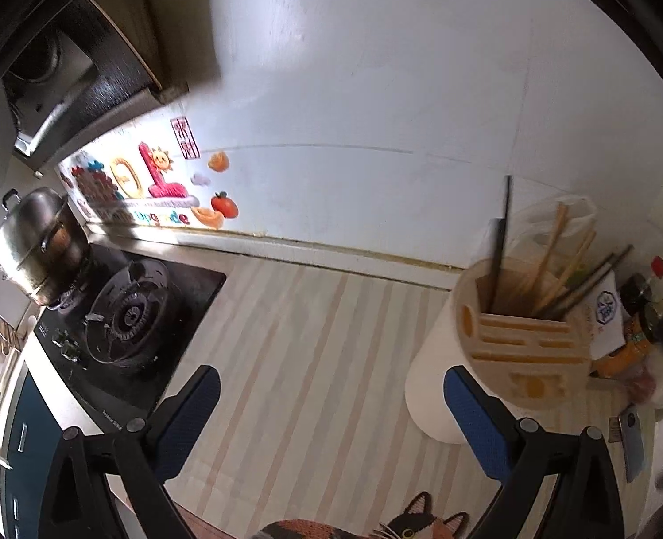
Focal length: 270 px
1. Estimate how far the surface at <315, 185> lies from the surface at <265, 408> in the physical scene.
32.8 centimetres
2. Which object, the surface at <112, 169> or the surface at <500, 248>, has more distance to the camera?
the surface at <112, 169>
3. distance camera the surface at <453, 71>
20.4 centimetres
